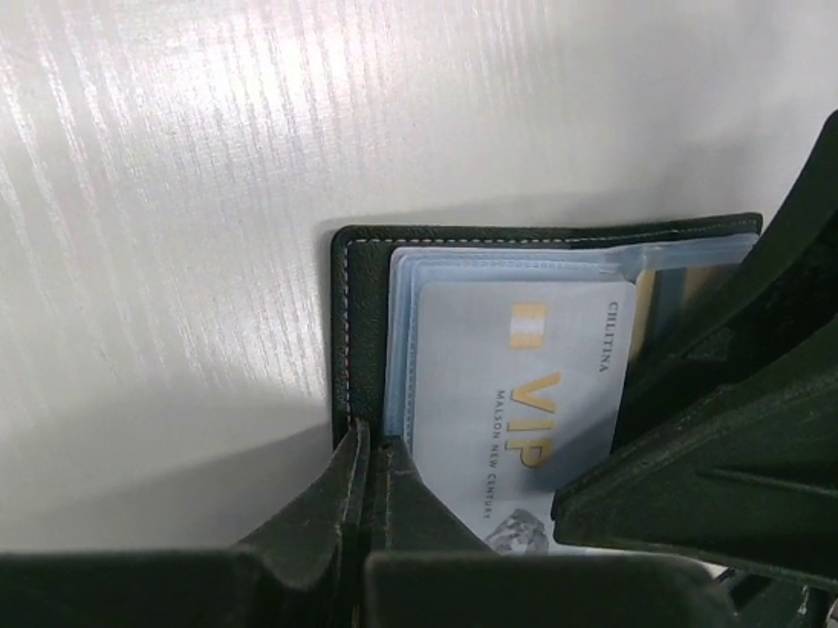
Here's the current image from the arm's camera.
- what depth is the silver-grey credit card seen at 520,362 at
No need to be exact.
- 6 inches.
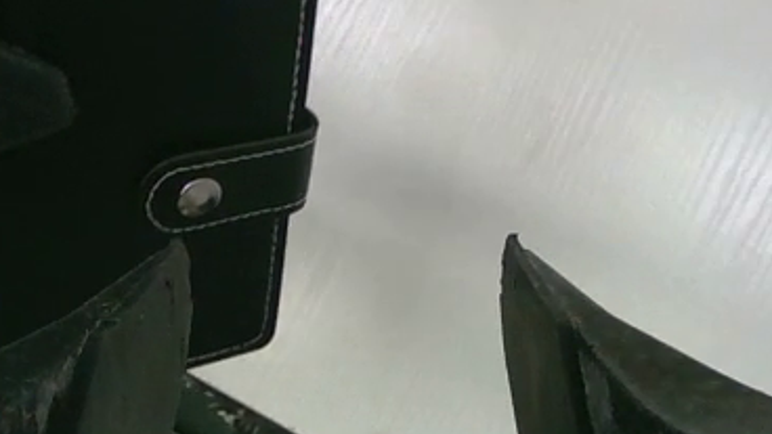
- what depth is the card holder seen at 177,24 at
No need to be exact.
- 6 inches.
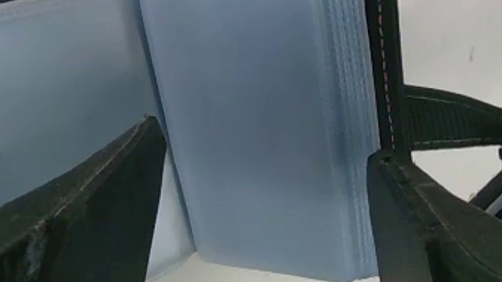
- what depth is the wallet seen at 258,45 at
No need to be exact.
- 6 inches.
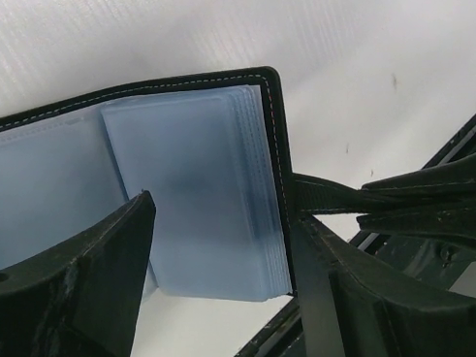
- what depth is the card holder seen at 18,183 at
No need to be exact.
- 6 inches.
